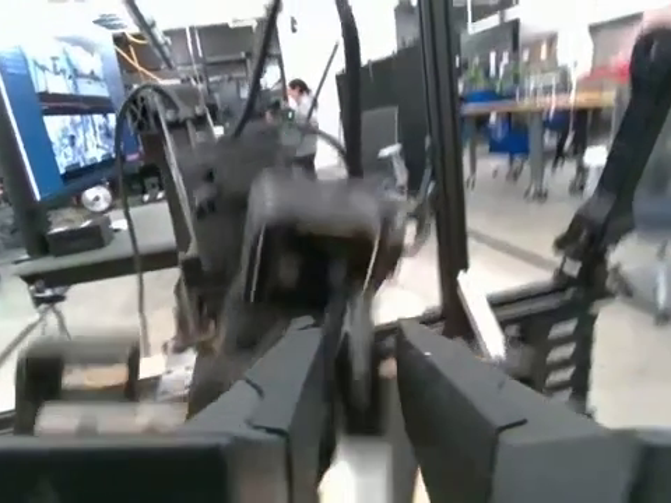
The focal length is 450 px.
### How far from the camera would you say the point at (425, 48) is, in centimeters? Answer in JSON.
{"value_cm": 57.4}

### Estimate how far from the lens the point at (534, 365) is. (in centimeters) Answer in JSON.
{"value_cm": 71.6}

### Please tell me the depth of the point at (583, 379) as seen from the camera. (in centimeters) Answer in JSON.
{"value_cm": 74.0}

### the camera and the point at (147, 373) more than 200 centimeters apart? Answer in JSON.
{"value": false}

